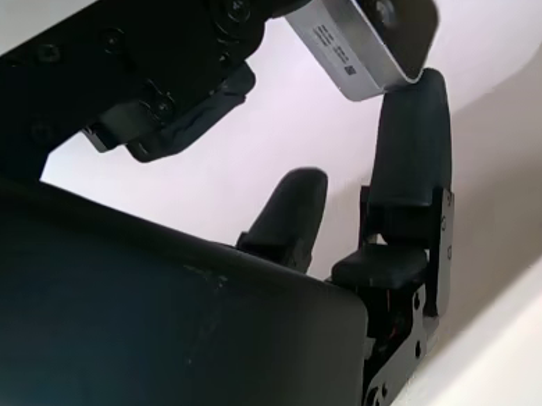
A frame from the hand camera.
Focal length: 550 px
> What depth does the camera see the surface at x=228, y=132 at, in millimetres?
436
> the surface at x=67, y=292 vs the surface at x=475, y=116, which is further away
surface at x=475, y=116
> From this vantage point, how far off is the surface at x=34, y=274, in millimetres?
57
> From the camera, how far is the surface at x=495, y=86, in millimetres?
888
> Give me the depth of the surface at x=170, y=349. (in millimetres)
68
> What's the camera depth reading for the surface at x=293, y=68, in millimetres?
424
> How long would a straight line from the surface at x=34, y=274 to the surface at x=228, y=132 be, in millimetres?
384
